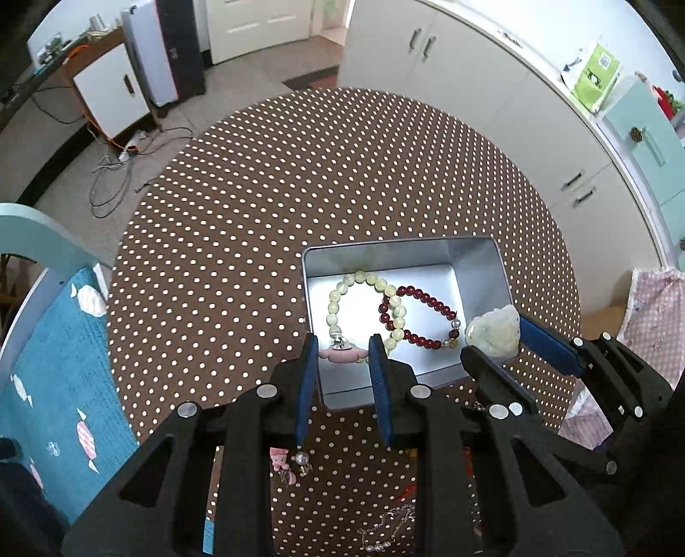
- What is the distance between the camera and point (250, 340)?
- Roughly 19 cm
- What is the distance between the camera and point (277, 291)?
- Roughly 21 cm
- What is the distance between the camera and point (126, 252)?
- Roughly 19 cm
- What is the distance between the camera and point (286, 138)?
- Roughly 26 cm
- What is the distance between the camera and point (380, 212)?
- Roughly 25 cm
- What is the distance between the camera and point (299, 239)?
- Roughly 22 cm
